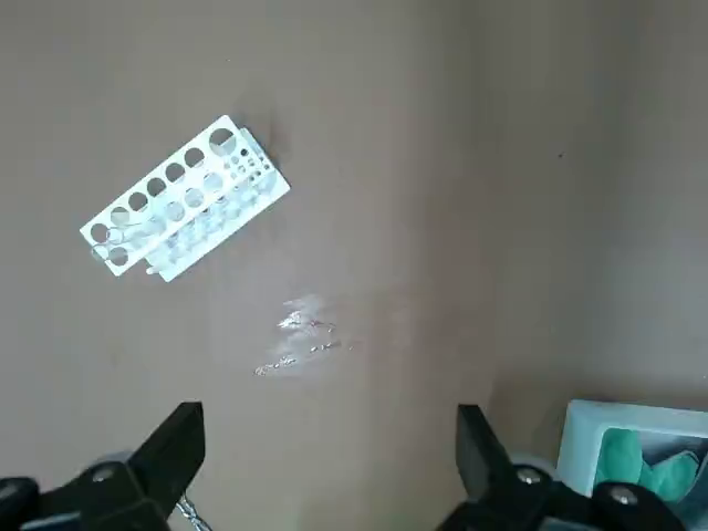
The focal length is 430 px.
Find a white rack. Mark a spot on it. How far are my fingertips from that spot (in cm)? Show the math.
Where the fingertips would meet: pixel (333, 410), depth ≈ 15.6 cm
White rack: pixel (183, 199), depth ≈ 48.5 cm
Ahead = object depth - fingertip depth = 48.5 - 15.6 = 32.9 cm
Right of the fingertips ≈ -18.8 cm
Down from the fingertips ≈ -13.2 cm
Total distance = √(ahead² + right² + down²) = √(32.9² + (-18.8)² + (-13.2)²) = 40.1 cm
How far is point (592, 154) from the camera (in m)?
0.570
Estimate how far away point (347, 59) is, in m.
0.550
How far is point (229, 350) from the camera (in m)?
0.618
